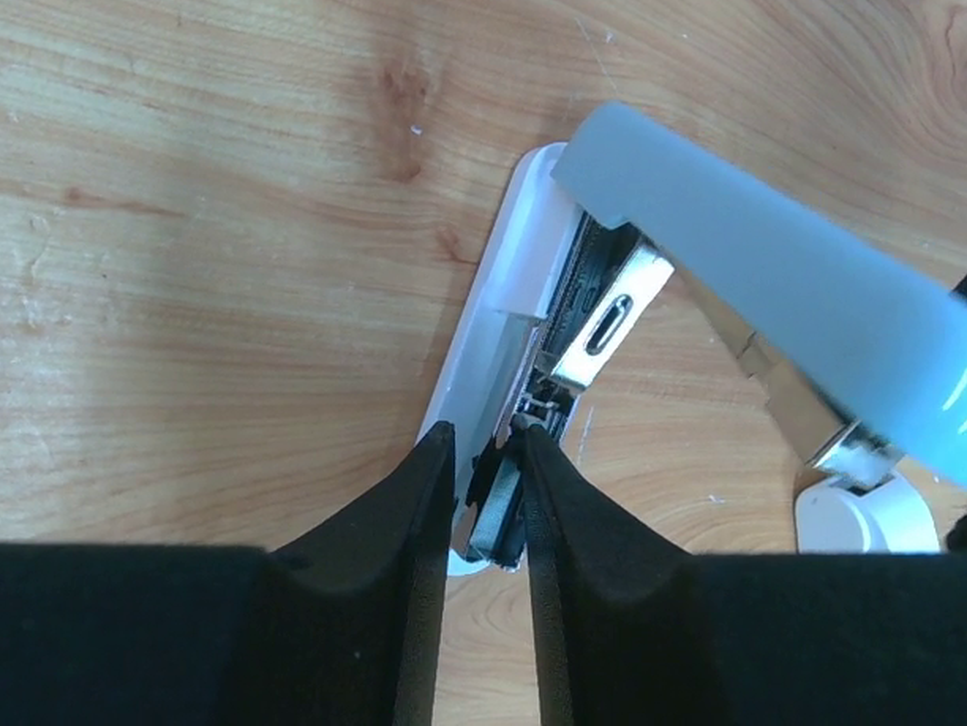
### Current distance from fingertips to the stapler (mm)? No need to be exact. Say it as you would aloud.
ninety millimetres

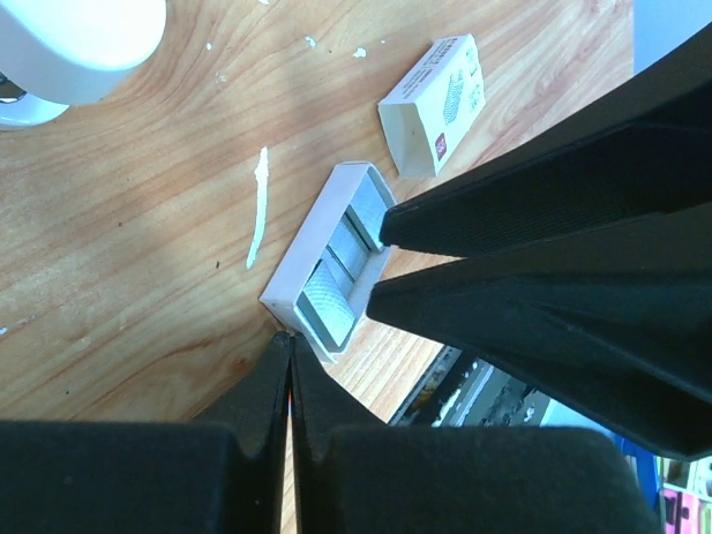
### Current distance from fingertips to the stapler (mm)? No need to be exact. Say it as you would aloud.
one hundred four millimetres

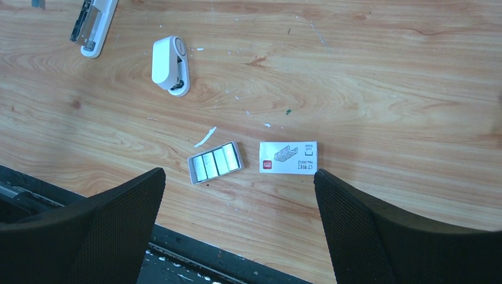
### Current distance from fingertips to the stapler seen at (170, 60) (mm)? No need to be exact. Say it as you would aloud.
one hundred seventy-seven millimetres

